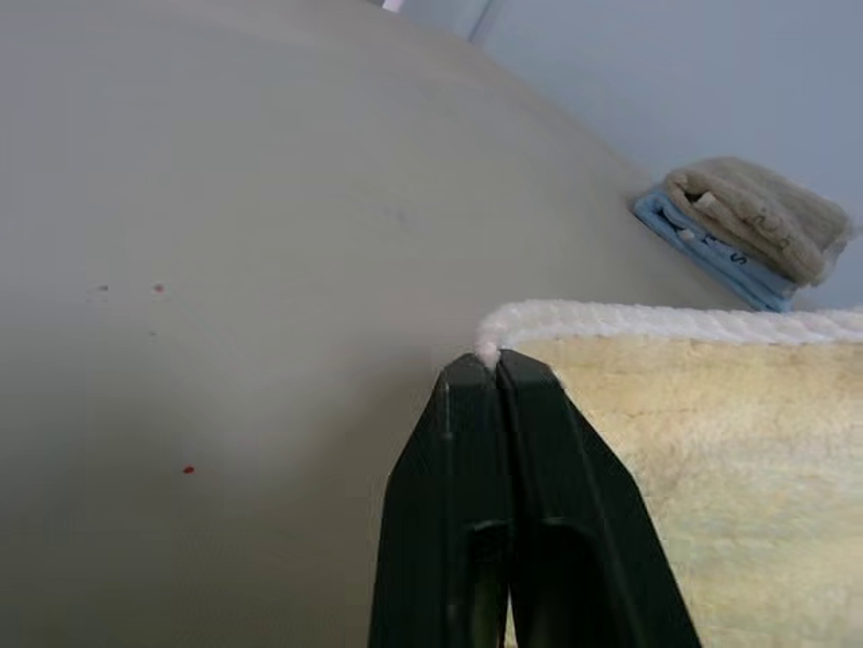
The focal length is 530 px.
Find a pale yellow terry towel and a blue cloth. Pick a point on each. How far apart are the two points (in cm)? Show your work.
Pale yellow terry towel: at (730, 412), depth ≈ 11.8 cm
Blue cloth: at (769, 290), depth ≈ 43.7 cm
Difference in the image plane ≈ 22.0 cm
Depth difference = 43.7 − 11.8 = 31.9 cm
Total distance = √(difference in the image plane² + depth difference²) = √(22.0² + 31.9²) = 38.8 cm
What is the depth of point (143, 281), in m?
0.137
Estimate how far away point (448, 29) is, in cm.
84.3
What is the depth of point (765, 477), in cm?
12.1
